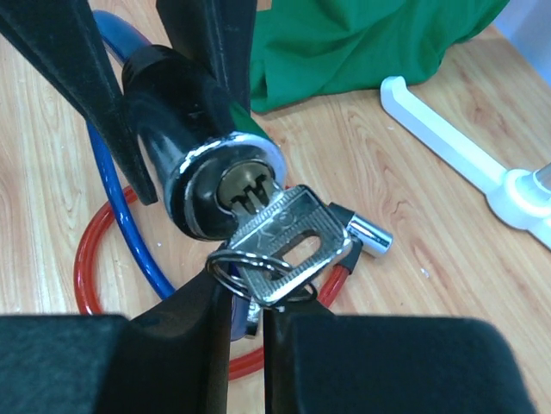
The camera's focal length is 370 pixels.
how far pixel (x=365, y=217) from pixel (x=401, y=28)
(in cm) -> 22.3 centimetres
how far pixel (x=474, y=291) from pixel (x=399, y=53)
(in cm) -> 26.7 centimetres
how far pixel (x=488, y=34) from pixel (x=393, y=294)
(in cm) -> 46.7 centimetres
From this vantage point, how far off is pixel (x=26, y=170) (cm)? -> 29.2 centimetres
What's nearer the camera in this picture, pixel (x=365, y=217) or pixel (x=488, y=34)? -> pixel (x=365, y=217)
